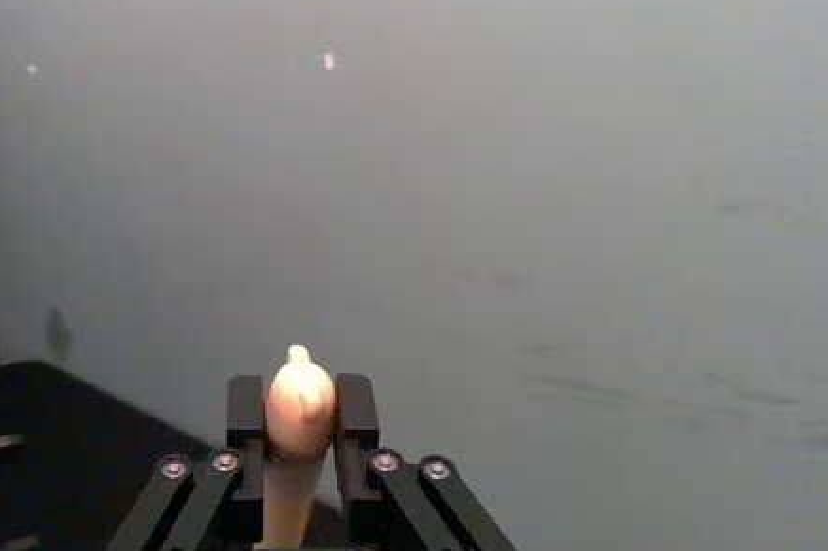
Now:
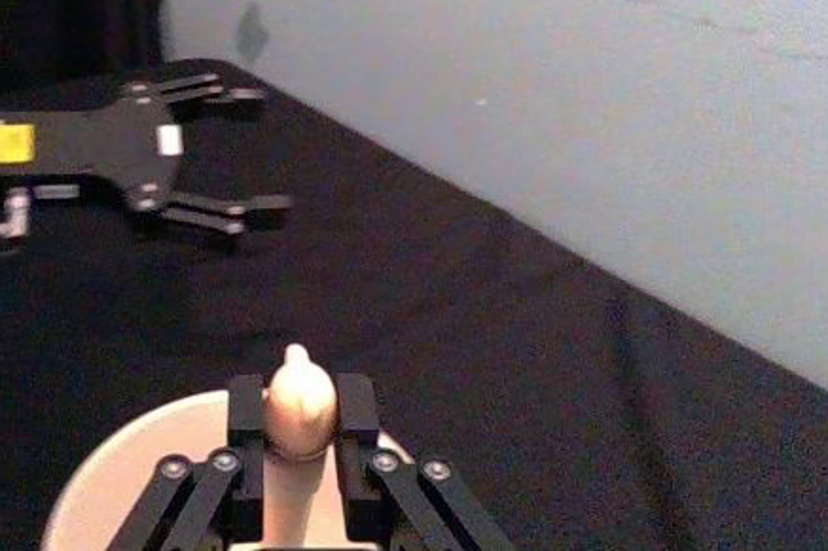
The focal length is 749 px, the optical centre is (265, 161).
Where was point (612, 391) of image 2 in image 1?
out of view
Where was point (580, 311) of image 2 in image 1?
out of view
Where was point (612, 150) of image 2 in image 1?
hidden
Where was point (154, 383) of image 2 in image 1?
out of view
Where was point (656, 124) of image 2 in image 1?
hidden
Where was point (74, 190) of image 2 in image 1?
out of view
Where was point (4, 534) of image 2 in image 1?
out of view
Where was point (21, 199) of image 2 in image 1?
out of view
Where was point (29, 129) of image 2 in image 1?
out of view
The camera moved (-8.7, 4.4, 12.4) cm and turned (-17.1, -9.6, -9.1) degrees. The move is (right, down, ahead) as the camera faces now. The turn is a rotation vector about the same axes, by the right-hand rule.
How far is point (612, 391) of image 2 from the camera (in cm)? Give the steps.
Match in image 1: out of view, so can't triangulate
Depth ~ 39.3 cm
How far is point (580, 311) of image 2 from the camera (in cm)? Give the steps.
Match in image 1: out of view, so can't triangulate
Depth ~ 45.4 cm
